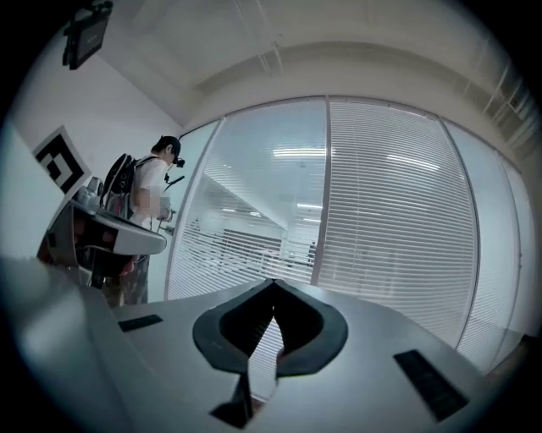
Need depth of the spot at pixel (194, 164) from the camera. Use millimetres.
710 mm
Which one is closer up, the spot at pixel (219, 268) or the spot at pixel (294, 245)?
the spot at pixel (294, 245)
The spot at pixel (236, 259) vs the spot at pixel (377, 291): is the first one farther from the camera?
yes
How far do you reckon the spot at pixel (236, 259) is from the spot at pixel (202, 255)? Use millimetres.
198 mm
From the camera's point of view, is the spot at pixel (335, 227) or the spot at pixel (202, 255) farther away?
the spot at pixel (202, 255)
